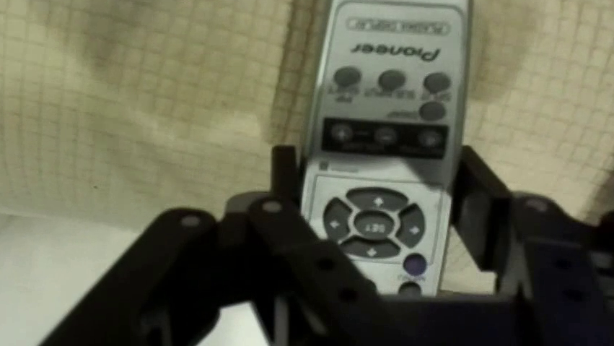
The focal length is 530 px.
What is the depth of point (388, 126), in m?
0.148
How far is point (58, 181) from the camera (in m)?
0.214
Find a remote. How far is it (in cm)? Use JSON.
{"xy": [382, 147], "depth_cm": 15.0}
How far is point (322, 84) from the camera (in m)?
0.148
